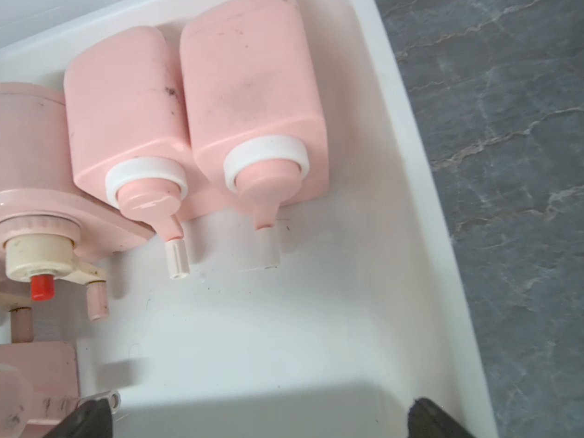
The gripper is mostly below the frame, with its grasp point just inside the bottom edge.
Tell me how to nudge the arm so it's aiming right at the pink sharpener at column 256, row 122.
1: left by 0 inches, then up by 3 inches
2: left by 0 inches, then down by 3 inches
1
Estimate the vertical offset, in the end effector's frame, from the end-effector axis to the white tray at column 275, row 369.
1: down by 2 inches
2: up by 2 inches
1
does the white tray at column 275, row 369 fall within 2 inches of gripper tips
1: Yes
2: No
2
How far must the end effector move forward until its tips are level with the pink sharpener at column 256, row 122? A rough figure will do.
2 inches
